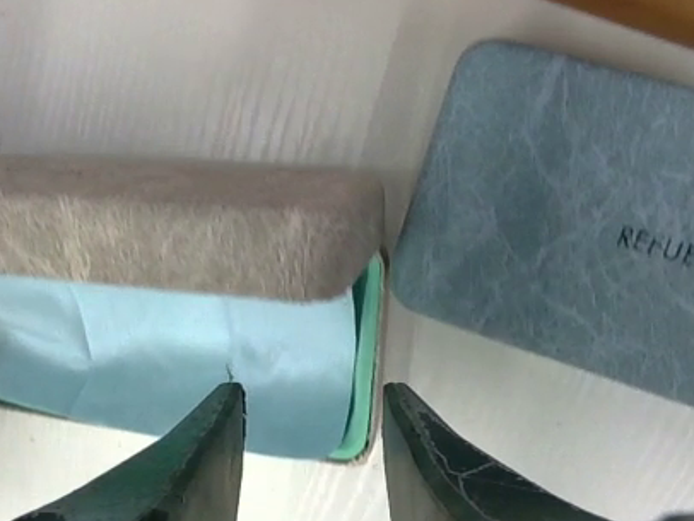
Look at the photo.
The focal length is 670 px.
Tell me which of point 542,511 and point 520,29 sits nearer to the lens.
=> point 542,511
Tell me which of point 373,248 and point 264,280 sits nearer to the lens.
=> point 264,280
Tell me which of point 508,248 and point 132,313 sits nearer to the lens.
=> point 508,248
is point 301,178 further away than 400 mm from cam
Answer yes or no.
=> No
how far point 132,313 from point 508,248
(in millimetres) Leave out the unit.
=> 123
